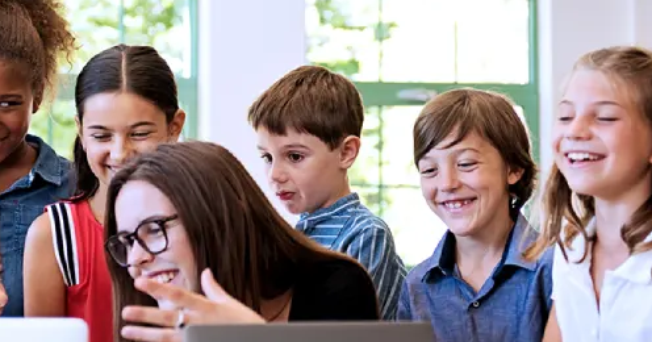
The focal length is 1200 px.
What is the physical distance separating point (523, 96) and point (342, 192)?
4.02 m

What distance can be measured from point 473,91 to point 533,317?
0.52 meters

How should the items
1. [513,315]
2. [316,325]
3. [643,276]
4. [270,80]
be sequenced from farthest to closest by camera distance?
[270,80]
[513,315]
[643,276]
[316,325]

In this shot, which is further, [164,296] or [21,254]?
[21,254]

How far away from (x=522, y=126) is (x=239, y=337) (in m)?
1.27

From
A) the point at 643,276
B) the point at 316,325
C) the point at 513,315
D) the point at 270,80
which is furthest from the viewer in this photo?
the point at 270,80

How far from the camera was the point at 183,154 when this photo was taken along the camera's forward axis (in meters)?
1.90

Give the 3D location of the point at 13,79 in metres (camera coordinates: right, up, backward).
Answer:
(-0.64, 0.19, -2.42)

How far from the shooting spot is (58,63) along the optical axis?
8.87 feet

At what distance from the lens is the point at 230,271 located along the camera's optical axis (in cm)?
187

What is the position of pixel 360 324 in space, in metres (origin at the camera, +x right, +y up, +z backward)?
(0.04, -0.18, -1.40)

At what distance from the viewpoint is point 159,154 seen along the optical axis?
191 cm

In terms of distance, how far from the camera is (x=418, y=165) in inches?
97.4

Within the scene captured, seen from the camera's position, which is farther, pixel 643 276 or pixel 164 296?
pixel 643 276

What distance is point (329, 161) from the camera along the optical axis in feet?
8.64

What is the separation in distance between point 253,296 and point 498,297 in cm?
58

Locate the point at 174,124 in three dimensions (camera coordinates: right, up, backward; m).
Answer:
(-0.32, 0.10, -2.48)

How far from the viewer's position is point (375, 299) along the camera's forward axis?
193cm

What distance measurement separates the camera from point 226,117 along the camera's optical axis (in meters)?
5.93

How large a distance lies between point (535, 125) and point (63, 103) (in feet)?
8.19

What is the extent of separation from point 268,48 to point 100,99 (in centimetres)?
368

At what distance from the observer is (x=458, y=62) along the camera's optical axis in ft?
21.4

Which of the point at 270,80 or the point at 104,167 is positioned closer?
the point at 104,167
